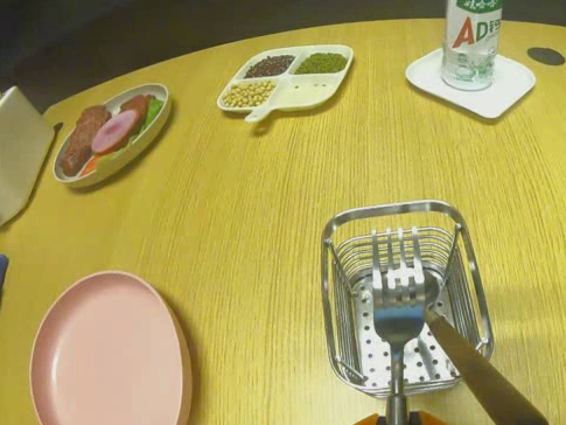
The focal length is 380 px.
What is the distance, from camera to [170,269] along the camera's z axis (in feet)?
1.148

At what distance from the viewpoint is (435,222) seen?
0.294 m

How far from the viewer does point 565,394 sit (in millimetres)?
176

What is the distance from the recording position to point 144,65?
724mm

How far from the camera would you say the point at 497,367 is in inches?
8.15

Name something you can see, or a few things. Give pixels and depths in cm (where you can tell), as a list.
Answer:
- round pink plate (111, 374): 29.5 cm
- steel fork (399, 301)
- chrome wire cutlery holder (463, 237)
- white bottle (473, 20): 30.9 cm

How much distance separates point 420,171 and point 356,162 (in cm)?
6.3

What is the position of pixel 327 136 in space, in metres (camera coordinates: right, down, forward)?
(0.043, -0.093, 0.401)

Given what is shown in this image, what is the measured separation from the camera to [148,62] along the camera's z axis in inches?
28.17

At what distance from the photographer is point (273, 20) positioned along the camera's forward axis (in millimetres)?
609

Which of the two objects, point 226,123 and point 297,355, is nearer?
point 297,355

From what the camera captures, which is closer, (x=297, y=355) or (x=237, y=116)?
(x=297, y=355)

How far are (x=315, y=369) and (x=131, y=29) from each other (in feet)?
2.450

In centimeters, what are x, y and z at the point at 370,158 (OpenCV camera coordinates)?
(8.2, -6.1, 36.2)

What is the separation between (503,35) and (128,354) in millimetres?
662

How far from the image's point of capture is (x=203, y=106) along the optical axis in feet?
1.706

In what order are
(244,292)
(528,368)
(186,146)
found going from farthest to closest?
(186,146), (244,292), (528,368)

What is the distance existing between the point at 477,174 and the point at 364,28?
0.406 meters
